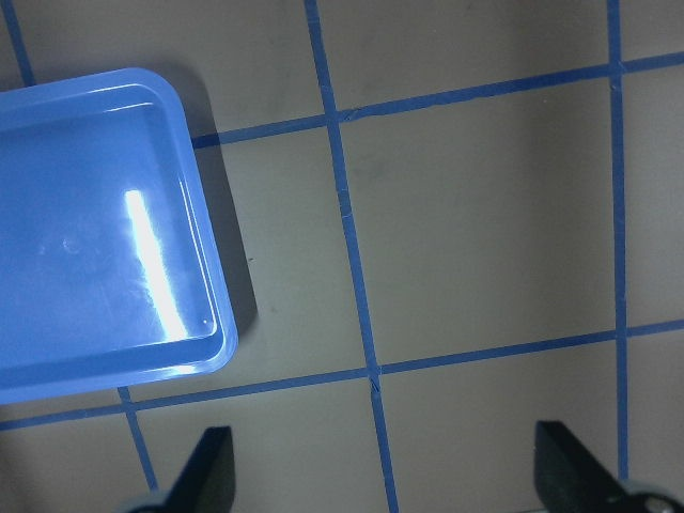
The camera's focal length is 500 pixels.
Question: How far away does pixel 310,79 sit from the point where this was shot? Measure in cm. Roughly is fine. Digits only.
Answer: 41

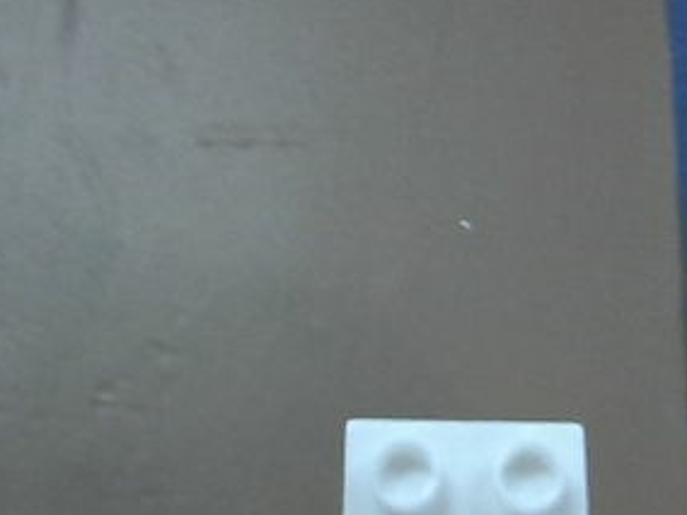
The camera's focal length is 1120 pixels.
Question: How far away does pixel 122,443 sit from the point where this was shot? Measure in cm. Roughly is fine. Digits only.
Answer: 19

